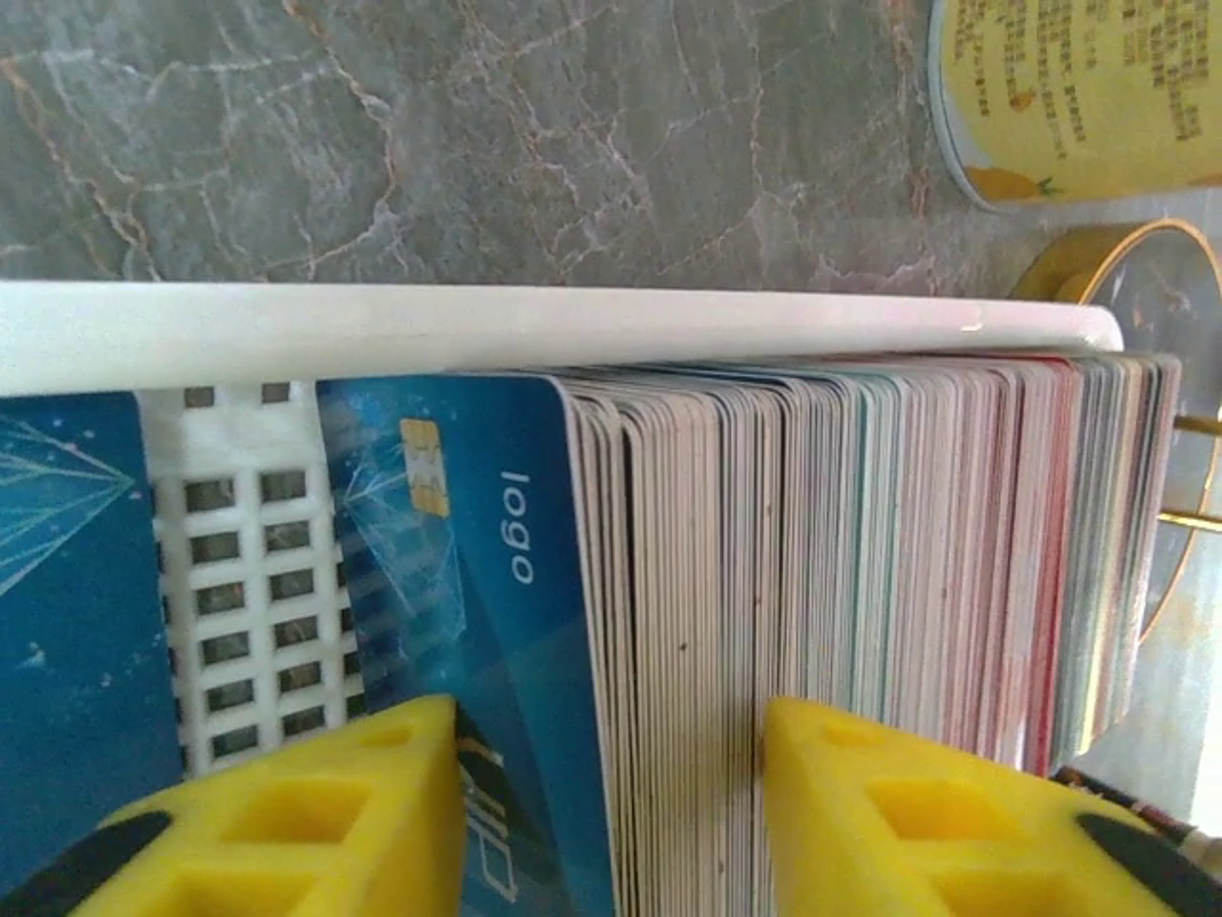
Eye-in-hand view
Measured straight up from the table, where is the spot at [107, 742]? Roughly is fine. Its height is 2 cm.
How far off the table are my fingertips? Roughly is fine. I'd estimate 5 cm.
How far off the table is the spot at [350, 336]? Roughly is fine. It's 3 cm up.
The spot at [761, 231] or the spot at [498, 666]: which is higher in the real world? The spot at [498, 666] is higher.
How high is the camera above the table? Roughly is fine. It's 11 cm up.
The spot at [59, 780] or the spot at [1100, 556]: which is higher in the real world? It's the spot at [1100, 556].
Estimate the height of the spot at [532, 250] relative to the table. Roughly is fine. Its height is 0 cm.
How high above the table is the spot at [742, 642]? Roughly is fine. Its height is 6 cm.
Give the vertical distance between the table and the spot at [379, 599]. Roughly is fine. It's 3 cm up.
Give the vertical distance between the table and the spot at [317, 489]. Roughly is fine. Its height is 2 cm.
